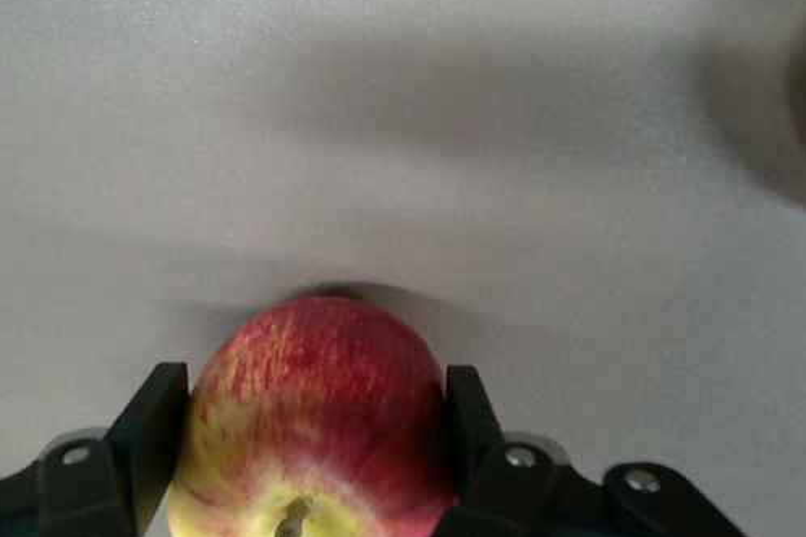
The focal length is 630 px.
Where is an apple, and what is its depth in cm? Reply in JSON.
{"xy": [314, 453], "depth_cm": 12.5}
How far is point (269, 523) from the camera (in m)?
0.126
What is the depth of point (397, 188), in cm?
17.9
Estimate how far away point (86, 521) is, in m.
0.088
